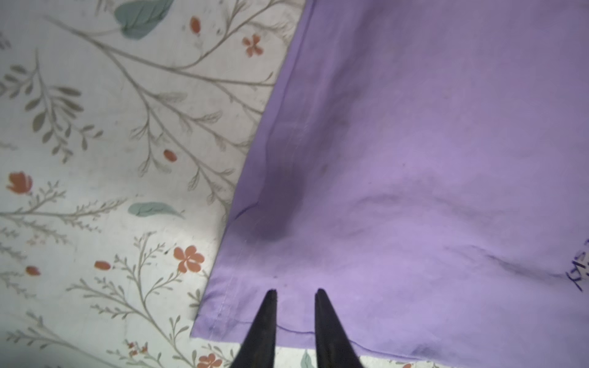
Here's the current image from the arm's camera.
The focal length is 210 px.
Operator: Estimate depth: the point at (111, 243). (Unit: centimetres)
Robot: 12.9 cm
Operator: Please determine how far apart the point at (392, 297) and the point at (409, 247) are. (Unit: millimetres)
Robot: 41 mm
